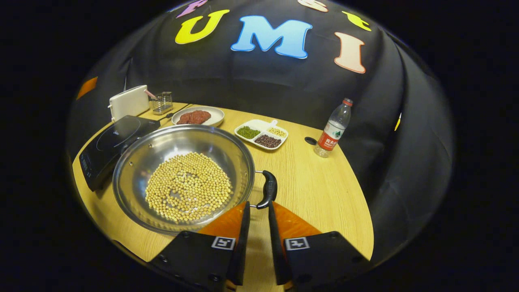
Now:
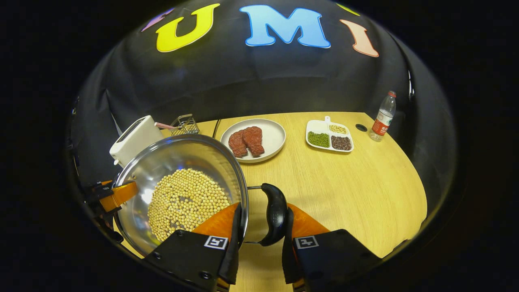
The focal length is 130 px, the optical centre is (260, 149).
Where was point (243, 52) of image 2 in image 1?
[227, 55]
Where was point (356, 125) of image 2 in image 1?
[306, 137]
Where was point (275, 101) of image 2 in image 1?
[238, 99]
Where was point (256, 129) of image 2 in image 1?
[205, 113]
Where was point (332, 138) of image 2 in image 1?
[263, 136]
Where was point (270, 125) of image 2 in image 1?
[218, 115]
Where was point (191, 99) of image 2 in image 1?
[180, 83]
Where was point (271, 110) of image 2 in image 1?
[233, 107]
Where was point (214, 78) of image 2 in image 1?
[200, 71]
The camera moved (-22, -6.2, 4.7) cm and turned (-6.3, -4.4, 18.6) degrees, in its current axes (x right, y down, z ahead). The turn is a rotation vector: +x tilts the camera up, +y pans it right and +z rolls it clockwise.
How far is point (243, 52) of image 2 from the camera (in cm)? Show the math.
In image 1: (227, 55)
Lens distortion: too large to triangulate
Depth by eye ≈ 36.7 cm
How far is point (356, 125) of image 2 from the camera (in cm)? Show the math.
In image 1: (306, 137)
Lens distortion: too large to triangulate
Depth by eye ≈ 44.7 cm
